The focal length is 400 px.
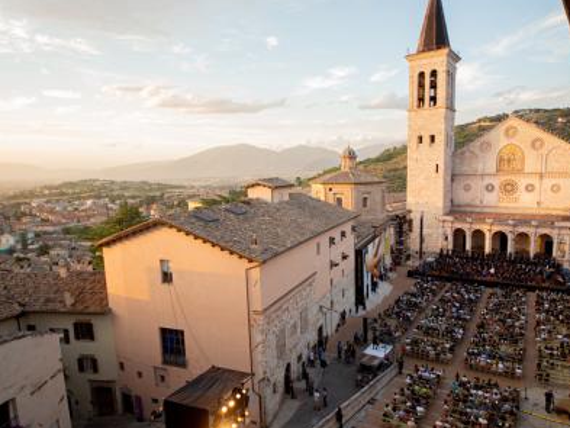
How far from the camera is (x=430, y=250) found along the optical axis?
39.0m

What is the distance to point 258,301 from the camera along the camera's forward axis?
15.9 metres

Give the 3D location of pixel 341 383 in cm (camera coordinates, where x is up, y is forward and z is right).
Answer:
(-811, 1856, 276)

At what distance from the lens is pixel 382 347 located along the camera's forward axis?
769 inches

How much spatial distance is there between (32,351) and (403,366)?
50.7ft

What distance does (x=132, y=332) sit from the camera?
18.3m

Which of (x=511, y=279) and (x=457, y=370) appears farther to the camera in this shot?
(x=511, y=279)

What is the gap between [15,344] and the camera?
46.5ft

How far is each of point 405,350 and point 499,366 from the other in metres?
4.56

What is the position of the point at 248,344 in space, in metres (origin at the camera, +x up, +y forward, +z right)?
(-5.23, 16.03, -1.37)

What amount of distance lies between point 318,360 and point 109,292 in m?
10.6

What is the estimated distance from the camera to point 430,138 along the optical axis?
37.9 m

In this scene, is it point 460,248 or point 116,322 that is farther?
point 460,248

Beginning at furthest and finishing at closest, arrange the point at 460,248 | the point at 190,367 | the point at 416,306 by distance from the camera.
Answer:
the point at 460,248, the point at 416,306, the point at 190,367

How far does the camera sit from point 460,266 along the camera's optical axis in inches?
1322

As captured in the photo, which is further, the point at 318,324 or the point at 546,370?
the point at 318,324

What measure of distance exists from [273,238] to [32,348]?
9.61 metres

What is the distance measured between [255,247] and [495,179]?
3180 cm

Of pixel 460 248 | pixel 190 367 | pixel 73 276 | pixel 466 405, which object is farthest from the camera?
pixel 460 248

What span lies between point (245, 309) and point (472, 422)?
9379 millimetres

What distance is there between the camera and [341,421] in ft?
49.2

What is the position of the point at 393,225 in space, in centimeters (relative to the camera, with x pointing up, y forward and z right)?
(-116, 3794, 1078)

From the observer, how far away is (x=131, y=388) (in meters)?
18.7
